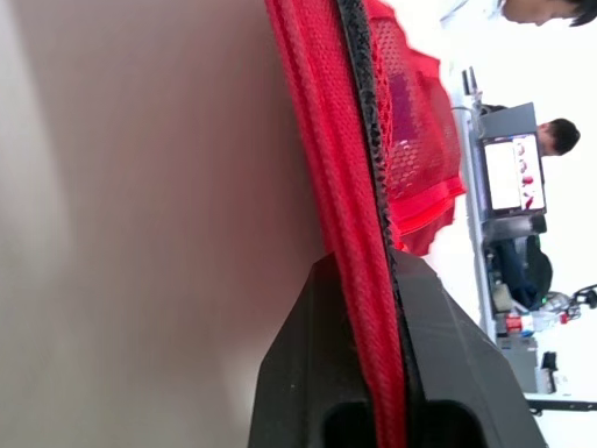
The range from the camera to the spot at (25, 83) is 3.4 inches.
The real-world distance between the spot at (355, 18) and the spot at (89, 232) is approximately 2.5 inches.
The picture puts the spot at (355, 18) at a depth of 2.7 inches.
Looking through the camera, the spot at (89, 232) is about 3.6 inches away.
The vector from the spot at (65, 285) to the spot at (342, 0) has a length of 2.8 inches.
